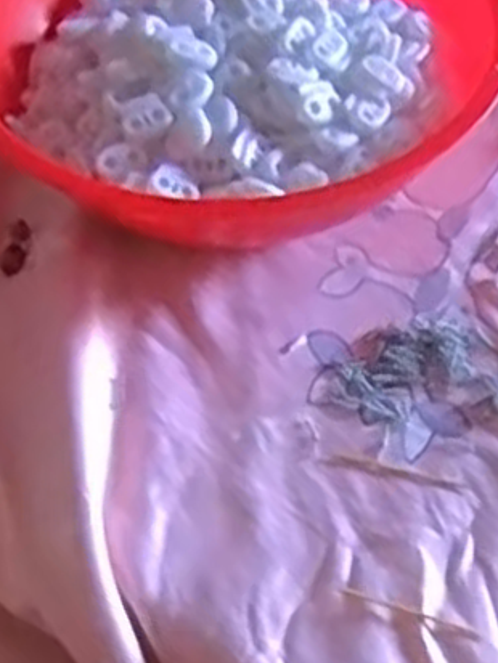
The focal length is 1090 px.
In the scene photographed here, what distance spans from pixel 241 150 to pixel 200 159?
0.060 feet

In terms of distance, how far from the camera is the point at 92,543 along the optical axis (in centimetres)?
41.3

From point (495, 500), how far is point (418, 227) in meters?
0.15

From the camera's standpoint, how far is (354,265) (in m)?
0.51

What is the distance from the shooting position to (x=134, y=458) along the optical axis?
0.45 m

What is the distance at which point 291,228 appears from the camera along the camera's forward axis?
0.50 metres

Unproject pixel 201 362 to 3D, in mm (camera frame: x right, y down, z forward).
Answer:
(-21, 14, 482)

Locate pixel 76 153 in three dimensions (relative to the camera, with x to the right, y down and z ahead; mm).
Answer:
(-75, -76, 487)

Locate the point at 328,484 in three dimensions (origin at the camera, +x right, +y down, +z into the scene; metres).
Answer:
(0.032, 0.062, 0.439)

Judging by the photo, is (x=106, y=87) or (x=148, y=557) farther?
(x=106, y=87)

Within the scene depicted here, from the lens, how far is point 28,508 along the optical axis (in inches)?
17.01

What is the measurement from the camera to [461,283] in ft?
1.66

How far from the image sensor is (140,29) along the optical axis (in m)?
0.51

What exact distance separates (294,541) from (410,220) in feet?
0.61

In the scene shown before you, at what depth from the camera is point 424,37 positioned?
517 millimetres

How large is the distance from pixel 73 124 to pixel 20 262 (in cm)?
6.9

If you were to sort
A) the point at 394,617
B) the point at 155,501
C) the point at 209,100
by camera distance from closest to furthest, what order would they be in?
1. the point at 394,617
2. the point at 155,501
3. the point at 209,100

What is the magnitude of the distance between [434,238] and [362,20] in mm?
104

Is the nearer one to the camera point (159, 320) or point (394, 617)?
point (394, 617)

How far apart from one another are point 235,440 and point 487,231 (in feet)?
0.54

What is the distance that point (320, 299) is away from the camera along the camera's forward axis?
1.647ft

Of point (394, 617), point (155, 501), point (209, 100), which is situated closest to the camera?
point (394, 617)

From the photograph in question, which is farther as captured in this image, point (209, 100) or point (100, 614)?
point (209, 100)
